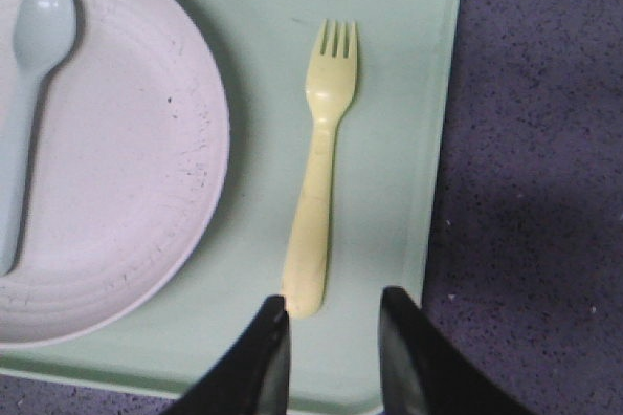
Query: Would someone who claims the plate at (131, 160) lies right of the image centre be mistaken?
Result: yes
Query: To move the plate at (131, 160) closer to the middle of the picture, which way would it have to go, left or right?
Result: right
